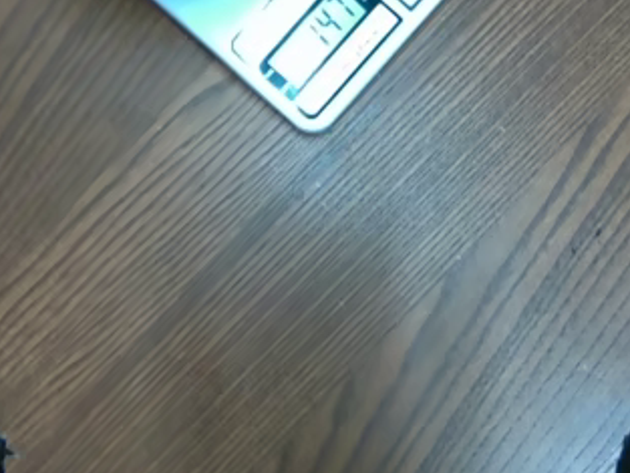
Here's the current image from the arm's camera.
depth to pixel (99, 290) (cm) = 34.1
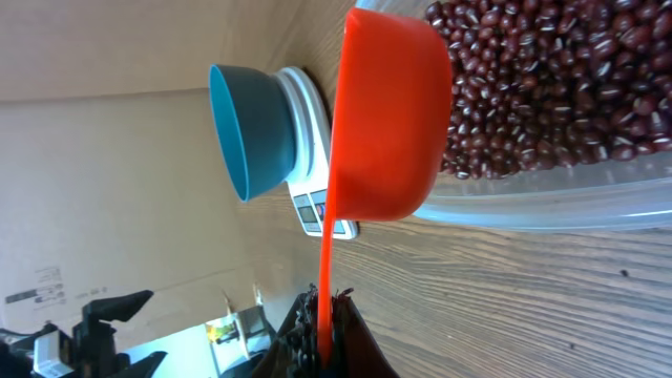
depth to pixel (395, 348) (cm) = 37.2
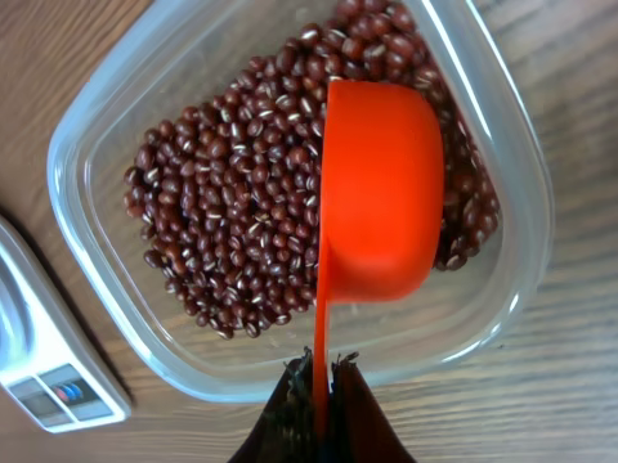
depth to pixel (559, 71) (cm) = 13.0
